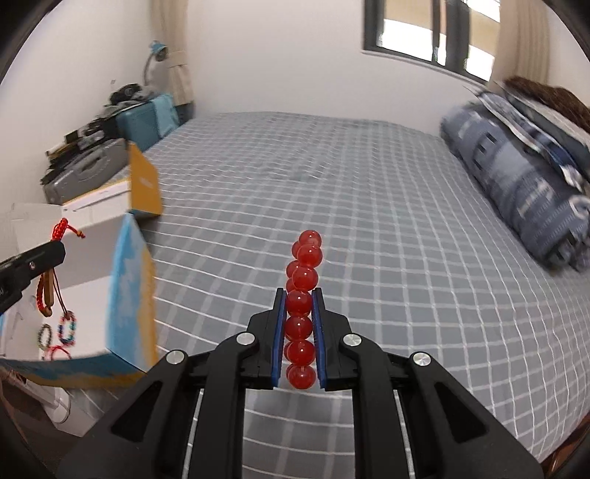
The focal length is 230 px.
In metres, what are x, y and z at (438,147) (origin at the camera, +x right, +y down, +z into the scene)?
(0.675, -0.455, 0.904)

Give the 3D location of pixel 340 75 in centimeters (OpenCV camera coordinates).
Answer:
(19.1, -79.9, 87.8)

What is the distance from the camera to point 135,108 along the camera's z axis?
74.0 cm

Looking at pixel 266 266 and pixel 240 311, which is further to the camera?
pixel 266 266

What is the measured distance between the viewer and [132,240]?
279 millimetres

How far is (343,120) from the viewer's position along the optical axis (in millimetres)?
1021

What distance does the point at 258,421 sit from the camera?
20.3cm

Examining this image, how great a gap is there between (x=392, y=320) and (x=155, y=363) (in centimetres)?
35.6

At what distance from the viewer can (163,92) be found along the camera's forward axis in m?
0.919

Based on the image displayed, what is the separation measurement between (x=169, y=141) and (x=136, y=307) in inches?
37.67

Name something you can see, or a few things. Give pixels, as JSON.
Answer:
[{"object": "red bead bracelet", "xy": [304, 276]}]

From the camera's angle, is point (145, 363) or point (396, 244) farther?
point (396, 244)

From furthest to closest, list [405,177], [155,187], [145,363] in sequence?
1. [405,177]
2. [155,187]
3. [145,363]

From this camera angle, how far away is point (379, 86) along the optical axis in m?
0.869

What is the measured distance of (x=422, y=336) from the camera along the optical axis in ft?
0.963

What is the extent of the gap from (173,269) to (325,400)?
33.2 cm

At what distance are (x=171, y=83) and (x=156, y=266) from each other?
1.116m

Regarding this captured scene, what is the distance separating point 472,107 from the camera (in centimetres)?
72.7
